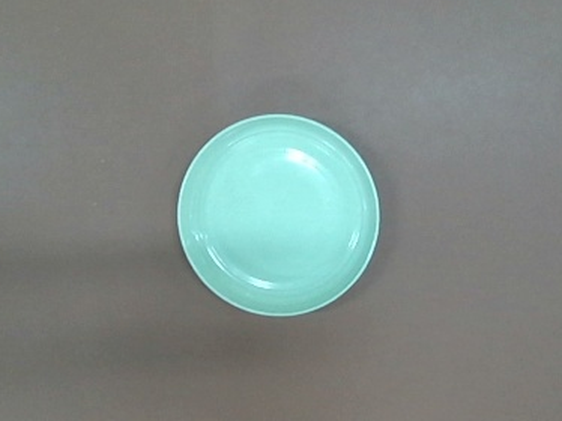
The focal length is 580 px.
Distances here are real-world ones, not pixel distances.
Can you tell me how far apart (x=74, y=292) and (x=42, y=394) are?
12.4 centimetres

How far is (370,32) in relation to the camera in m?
0.575

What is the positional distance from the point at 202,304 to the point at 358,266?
0.170m

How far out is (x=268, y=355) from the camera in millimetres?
612

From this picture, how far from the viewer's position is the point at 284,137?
0.584 meters

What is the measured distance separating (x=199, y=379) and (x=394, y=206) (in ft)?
0.912

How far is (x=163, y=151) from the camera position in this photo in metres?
0.603

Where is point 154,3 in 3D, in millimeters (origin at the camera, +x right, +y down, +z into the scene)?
(-122, -199, 591)

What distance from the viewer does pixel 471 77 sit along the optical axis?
57.0 centimetres

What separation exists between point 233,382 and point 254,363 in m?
0.032

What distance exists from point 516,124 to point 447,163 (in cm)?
7.7

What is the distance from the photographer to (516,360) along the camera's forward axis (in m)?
0.589

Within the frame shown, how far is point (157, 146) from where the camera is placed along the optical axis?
603 mm

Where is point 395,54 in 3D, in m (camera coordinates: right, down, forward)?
(0.112, -0.150, 0.575)

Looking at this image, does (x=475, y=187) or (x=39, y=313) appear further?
(x=39, y=313)

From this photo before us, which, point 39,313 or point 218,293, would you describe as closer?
point 218,293

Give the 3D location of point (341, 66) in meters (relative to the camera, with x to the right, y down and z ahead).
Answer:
(0.060, -0.139, 0.580)

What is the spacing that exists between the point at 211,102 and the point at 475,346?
370 millimetres

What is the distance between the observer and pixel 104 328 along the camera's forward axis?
62.5 cm

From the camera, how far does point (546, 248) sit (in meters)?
0.577
